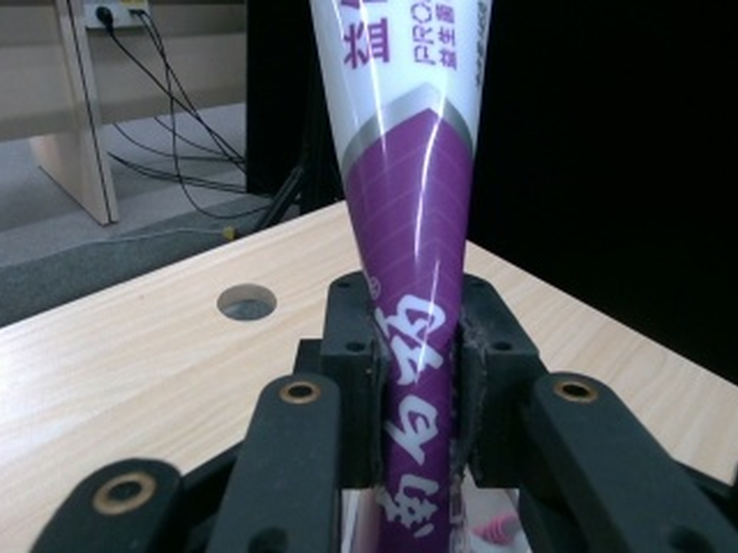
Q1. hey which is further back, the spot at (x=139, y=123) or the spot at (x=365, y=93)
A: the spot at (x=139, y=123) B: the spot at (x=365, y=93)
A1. A

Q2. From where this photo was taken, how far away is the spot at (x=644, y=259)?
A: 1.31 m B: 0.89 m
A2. B

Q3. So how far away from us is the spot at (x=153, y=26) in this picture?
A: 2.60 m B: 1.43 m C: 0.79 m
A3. B

